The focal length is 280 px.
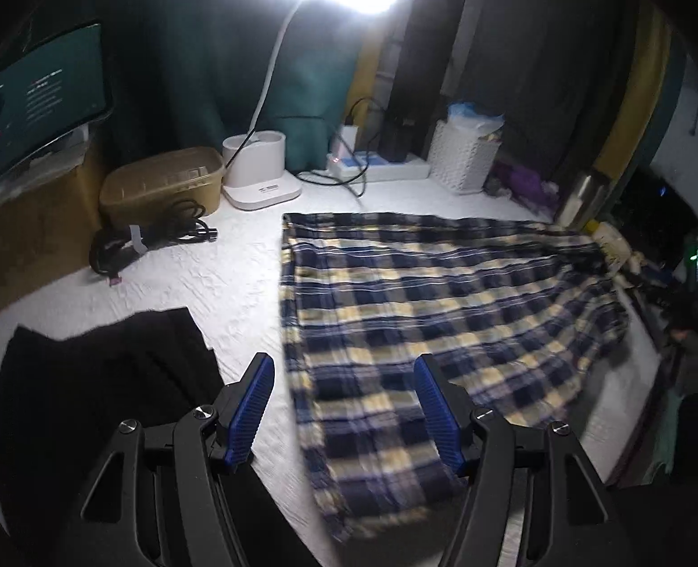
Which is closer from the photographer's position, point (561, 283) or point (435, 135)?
point (561, 283)

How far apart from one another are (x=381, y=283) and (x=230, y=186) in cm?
24.0

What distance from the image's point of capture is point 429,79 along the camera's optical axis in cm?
39.3

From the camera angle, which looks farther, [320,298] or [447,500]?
[320,298]

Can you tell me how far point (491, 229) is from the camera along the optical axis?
12.96 inches

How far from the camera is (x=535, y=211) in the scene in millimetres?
470

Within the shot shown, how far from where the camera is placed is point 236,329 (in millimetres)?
203

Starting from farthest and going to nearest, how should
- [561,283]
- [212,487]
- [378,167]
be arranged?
[378,167] → [561,283] → [212,487]

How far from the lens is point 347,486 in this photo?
0.129 m

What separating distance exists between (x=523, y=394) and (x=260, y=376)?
19.0 centimetres

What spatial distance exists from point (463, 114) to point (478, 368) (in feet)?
1.286

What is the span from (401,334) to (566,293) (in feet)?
0.842

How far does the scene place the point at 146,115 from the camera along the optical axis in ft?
0.754

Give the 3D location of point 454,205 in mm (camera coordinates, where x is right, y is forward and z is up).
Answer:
(175, 417, 129)

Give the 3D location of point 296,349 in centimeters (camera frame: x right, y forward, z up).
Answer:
(-3.8, 19.6, -4.9)

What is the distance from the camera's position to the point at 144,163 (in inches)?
10.23

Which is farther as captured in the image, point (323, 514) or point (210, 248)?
point (210, 248)

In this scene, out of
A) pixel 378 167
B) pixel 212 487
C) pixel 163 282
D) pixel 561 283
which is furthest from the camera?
pixel 378 167

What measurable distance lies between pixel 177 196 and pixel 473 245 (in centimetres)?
35.2

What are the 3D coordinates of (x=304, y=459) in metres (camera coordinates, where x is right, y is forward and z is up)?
(-0.028, 0.146, -0.111)

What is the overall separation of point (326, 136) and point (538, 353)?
1.269 ft

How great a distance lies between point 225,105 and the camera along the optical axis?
27.5 cm

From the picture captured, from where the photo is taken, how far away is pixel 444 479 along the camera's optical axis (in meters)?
0.132
